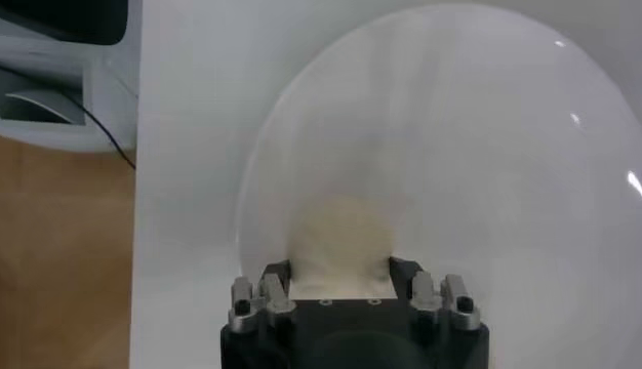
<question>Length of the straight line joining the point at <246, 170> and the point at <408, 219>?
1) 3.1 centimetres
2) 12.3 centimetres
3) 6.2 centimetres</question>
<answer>2)</answer>
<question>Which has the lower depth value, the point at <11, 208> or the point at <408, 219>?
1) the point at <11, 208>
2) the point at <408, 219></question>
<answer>2)</answer>
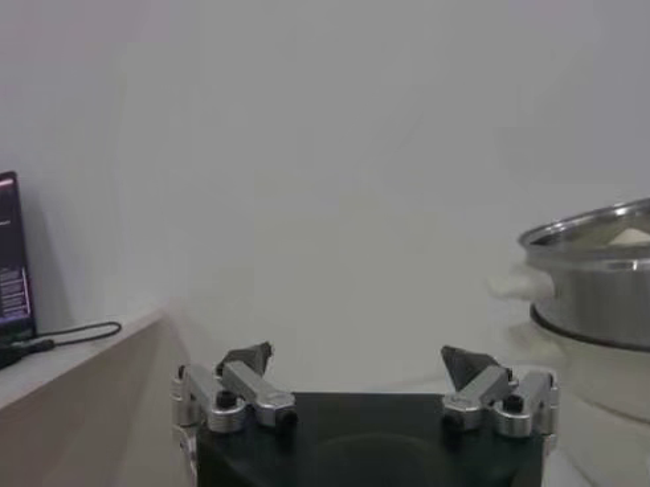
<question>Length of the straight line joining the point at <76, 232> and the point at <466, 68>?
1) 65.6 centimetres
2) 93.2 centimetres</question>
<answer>1)</answer>
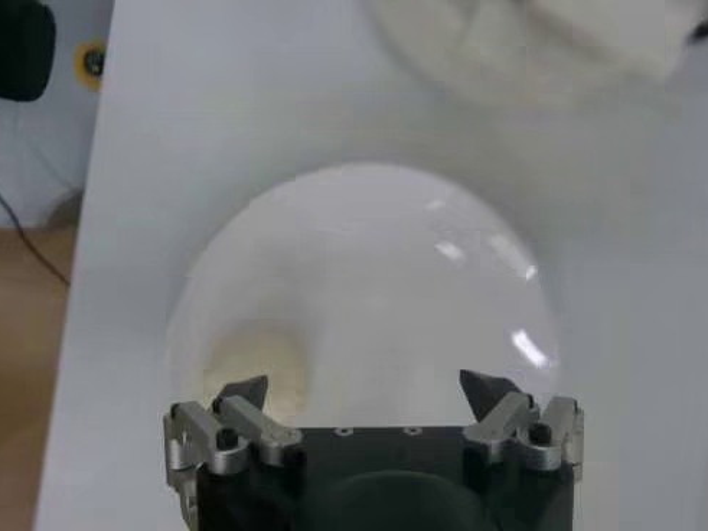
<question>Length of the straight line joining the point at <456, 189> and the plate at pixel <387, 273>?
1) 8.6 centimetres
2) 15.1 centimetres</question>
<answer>1)</answer>
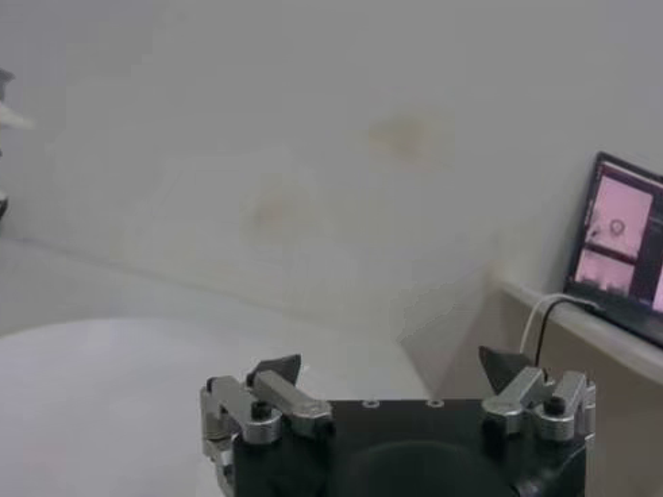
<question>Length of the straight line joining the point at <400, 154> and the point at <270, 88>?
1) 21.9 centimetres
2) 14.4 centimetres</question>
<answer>1)</answer>
